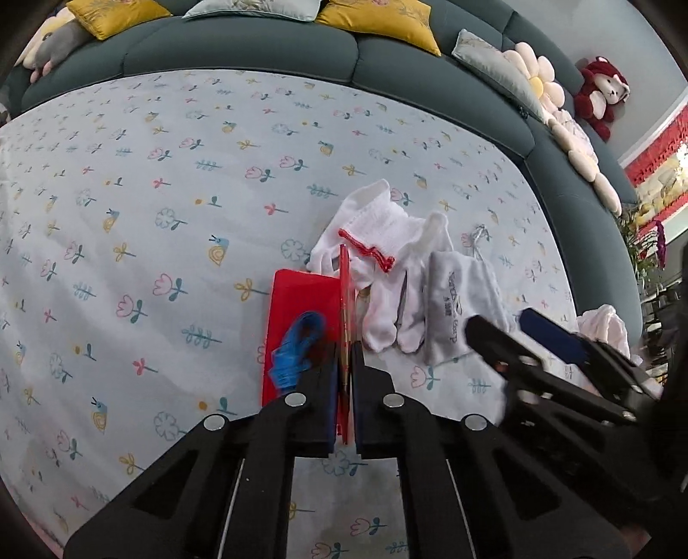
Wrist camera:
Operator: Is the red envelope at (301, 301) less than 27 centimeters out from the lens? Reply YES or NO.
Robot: YES
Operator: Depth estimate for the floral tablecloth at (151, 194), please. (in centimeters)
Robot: About 15.4 centimeters.
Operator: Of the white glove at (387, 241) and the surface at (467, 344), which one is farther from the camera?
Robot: That would be the white glove at (387, 241).
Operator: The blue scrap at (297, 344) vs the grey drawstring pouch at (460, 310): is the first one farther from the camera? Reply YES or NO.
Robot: NO
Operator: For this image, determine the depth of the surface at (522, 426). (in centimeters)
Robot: Approximately 6.7 centimeters.
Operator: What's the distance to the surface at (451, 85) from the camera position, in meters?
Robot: It's 0.589 meters away.
